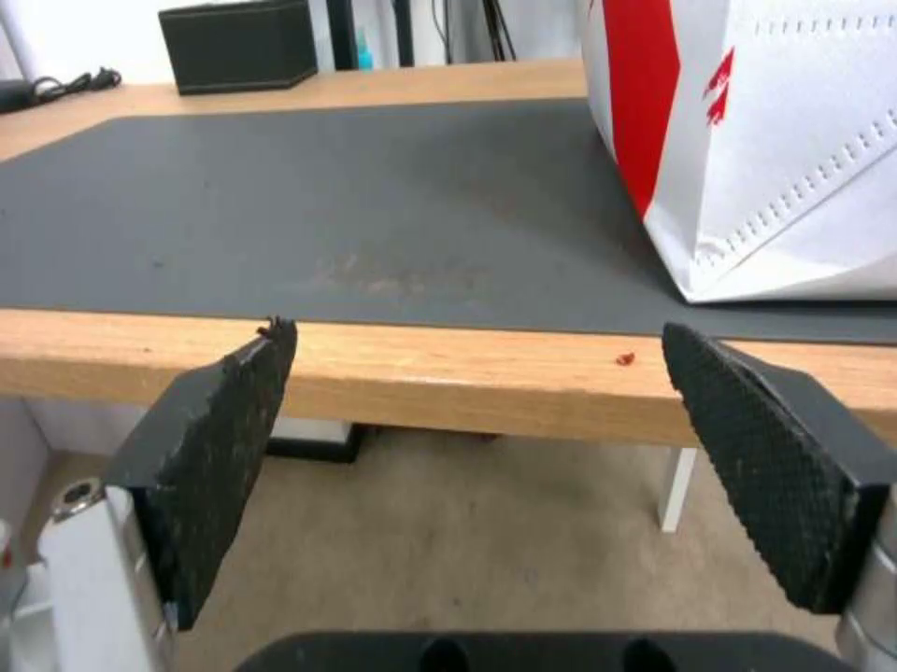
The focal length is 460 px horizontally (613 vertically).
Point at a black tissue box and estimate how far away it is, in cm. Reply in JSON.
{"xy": [241, 45], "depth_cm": 70.5}
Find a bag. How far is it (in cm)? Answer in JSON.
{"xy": [746, 113], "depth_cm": 21.5}
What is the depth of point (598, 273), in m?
0.282
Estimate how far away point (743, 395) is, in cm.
9.6
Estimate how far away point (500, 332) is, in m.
0.251
